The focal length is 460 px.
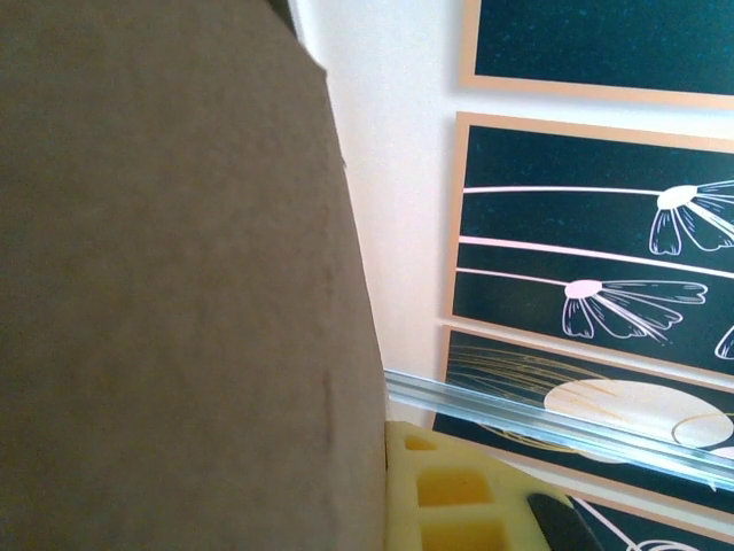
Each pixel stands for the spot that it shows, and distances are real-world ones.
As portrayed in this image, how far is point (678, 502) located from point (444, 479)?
0.857 metres

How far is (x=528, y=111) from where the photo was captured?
331 millimetres

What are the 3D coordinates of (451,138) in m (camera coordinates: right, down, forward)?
(0.071, -0.114, 0.369)

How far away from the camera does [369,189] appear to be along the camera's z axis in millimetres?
447

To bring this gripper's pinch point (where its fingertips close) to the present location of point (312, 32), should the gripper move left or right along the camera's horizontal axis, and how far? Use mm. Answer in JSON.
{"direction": "left", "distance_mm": 39}

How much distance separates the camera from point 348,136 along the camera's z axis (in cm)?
39.7

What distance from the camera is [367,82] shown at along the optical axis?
1.141 feet

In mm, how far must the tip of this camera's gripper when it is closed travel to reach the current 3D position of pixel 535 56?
293

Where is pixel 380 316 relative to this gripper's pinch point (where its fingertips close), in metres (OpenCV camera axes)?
(0.021, 0.022, 0.576)

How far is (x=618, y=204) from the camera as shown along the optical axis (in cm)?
37.5

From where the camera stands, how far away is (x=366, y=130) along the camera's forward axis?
38.6cm

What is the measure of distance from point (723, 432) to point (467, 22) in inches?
27.08

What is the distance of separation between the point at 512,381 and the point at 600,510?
0.812 ft

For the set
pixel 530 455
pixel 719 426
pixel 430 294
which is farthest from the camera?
pixel 530 455

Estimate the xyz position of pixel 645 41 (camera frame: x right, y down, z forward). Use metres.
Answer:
(0.169, -0.142, 0.270)

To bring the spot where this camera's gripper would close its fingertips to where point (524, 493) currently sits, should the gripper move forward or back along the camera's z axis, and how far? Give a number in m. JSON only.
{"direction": "back", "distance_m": 0.030}

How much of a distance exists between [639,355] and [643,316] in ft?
0.298

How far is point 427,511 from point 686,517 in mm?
868

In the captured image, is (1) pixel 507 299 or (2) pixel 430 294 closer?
(1) pixel 507 299

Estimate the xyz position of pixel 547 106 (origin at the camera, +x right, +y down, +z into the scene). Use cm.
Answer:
(13.1, -12.3, 32.3)

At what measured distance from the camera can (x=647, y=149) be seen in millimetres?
327

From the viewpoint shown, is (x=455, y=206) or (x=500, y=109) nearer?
(x=500, y=109)

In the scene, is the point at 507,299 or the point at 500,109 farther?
the point at 507,299

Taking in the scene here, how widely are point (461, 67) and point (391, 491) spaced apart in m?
0.316

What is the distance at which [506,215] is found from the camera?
0.424 metres

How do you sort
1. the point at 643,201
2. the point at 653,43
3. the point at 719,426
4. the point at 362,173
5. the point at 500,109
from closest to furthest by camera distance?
the point at 653,43 → the point at 500,109 → the point at 643,201 → the point at 362,173 → the point at 719,426

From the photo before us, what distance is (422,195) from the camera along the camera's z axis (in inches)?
17.12
